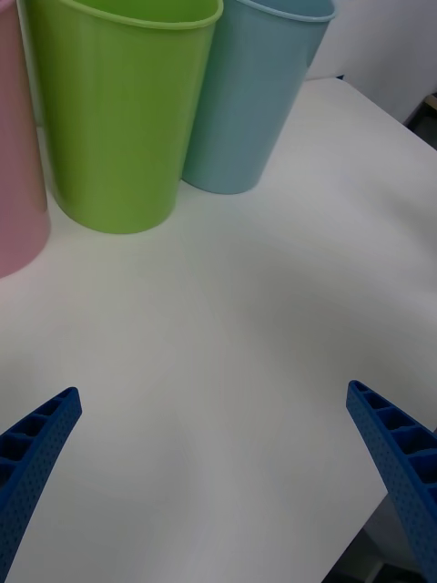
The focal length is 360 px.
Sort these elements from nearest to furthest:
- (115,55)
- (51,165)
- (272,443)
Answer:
(115,55)
(272,443)
(51,165)

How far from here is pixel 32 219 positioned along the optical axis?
13.34 inches

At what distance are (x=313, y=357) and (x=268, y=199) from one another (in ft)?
0.819

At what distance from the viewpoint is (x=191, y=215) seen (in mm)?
463

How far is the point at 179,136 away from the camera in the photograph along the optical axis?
349 millimetres

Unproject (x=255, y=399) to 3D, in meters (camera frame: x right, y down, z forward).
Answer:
(0.036, 0.099, 0.336)

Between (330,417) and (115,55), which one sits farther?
(330,417)

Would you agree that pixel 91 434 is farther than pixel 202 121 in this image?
No

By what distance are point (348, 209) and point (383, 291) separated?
15.4 cm

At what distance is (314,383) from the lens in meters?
0.360

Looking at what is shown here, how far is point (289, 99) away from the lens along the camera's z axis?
41.5 centimetres

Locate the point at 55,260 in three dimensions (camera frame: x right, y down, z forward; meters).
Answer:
(-0.171, -0.034, 0.378)

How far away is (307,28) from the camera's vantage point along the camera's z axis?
34.0 centimetres

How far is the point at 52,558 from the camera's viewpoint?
0.783 ft

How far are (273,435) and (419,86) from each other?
1270 mm

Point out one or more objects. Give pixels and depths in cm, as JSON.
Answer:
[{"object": "blue bin", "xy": [251, 91], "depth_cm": 38.2}, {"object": "pink bin", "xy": [17, 155], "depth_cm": 28.0}, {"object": "green bin", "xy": [123, 110], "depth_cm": 29.7}]

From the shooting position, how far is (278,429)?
0.325 meters

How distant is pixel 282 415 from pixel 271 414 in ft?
0.036
